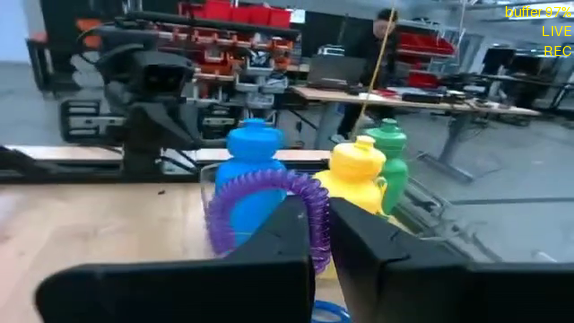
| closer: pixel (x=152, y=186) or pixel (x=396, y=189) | pixel (x=396, y=189) |
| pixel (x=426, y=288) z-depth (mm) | 47 |
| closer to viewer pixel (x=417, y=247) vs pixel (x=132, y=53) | pixel (x=417, y=247) |
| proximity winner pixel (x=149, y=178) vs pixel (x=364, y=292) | pixel (x=364, y=292) |
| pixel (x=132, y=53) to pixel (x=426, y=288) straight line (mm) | 398 |
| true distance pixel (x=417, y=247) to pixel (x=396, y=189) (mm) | 380 |
